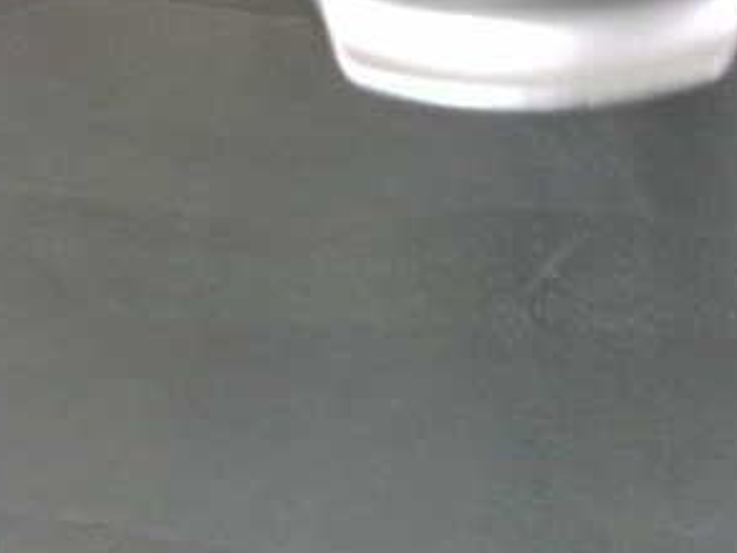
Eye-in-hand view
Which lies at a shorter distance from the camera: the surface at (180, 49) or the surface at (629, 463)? the surface at (629, 463)
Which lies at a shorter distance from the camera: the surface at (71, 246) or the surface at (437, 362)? the surface at (437, 362)
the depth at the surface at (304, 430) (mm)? approximately 300 mm
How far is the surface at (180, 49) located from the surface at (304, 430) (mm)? approximately 220 mm
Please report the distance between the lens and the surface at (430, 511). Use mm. approximately 277 mm
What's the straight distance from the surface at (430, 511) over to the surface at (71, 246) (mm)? approximately 200 mm
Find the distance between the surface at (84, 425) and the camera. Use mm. approximately 312 mm
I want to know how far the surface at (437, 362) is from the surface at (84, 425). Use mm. approximately 143 mm
